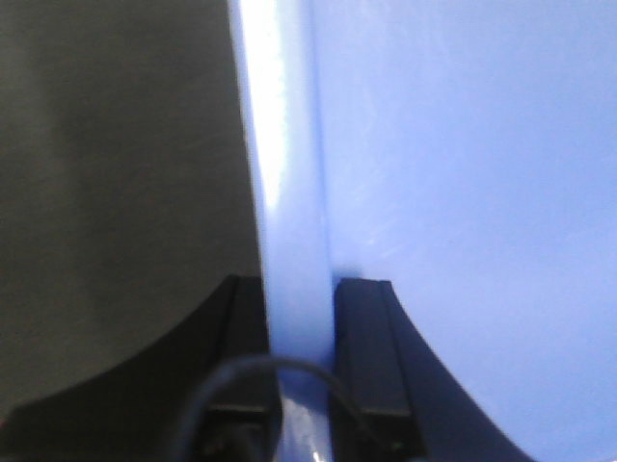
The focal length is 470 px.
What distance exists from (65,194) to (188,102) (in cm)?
11.2

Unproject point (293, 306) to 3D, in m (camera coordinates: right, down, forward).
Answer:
(-0.001, 0.019, 0.092)

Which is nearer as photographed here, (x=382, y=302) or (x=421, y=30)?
(x=382, y=302)

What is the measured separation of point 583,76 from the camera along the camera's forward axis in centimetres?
13.7

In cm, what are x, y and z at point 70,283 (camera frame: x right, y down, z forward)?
(-15.9, 5.2, 33.8)

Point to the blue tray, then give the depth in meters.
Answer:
(462, 174), 0.143 meters

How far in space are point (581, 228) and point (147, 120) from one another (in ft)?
0.992

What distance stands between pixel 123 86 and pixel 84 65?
0.101ft

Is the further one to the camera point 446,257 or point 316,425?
point 446,257

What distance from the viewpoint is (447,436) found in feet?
0.206

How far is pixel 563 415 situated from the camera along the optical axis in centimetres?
16.5

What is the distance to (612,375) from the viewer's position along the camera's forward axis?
158 mm

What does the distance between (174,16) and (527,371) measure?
13.17 inches

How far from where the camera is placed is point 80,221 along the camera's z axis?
1.118 ft

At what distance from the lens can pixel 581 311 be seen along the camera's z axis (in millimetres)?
155

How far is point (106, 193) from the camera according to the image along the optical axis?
348mm

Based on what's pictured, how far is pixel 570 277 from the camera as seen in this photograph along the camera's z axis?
0.152 m

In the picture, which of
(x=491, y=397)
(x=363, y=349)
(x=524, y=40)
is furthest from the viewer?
(x=491, y=397)
